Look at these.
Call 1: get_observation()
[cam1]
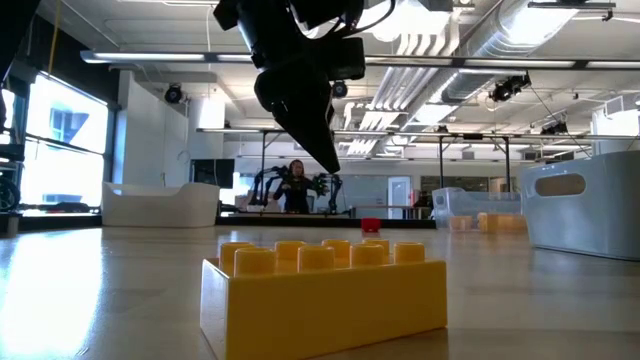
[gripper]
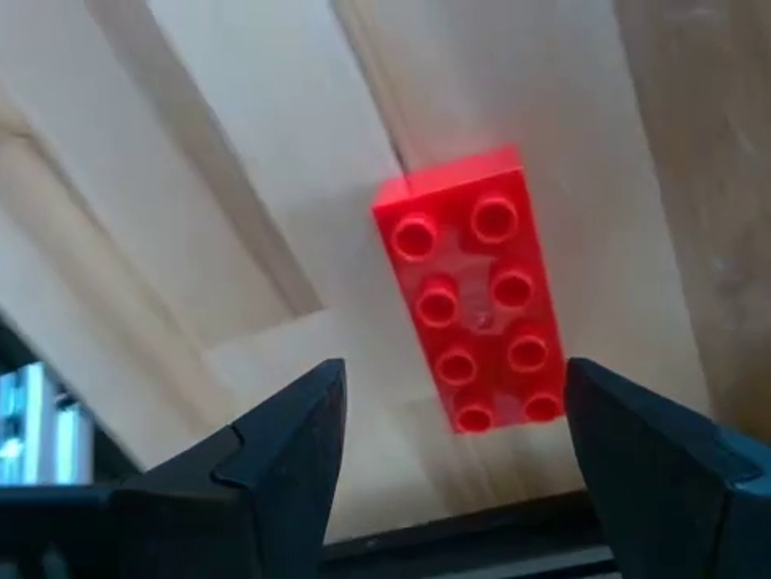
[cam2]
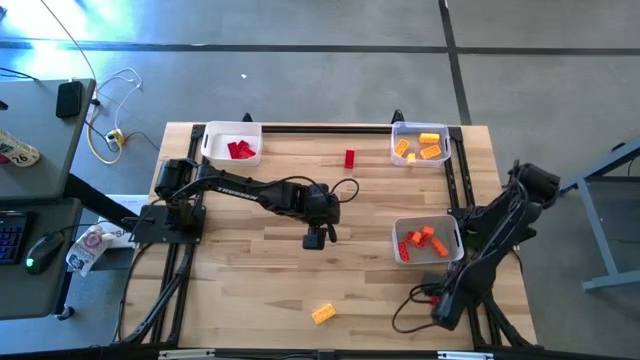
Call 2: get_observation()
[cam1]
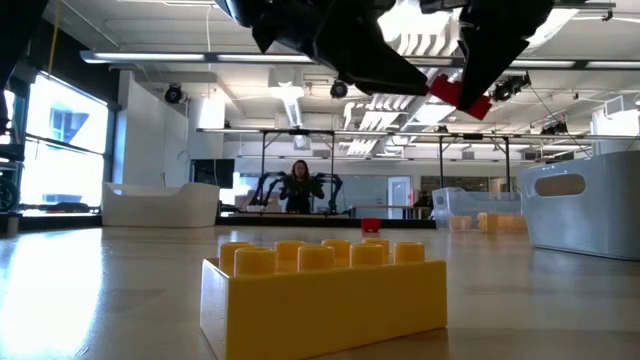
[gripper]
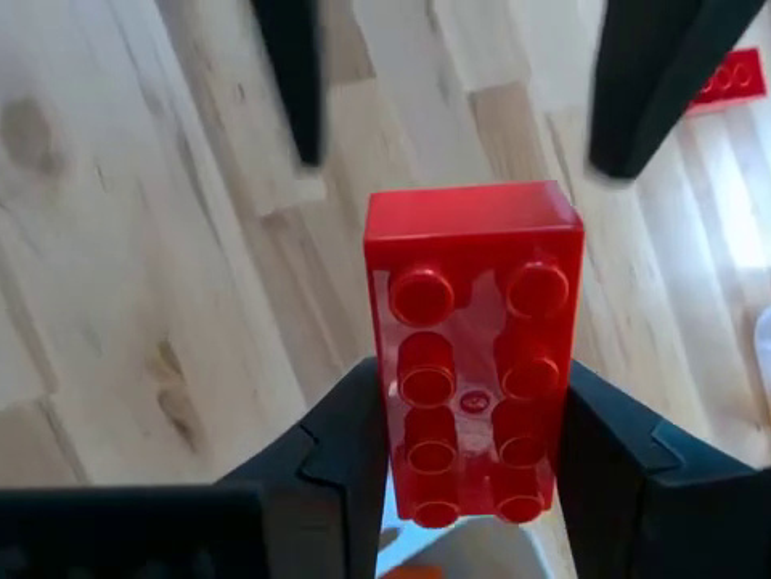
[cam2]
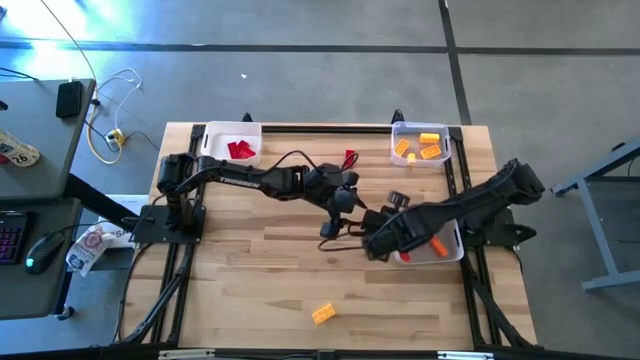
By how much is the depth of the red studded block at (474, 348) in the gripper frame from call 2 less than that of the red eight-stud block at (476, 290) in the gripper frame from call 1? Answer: 1 in
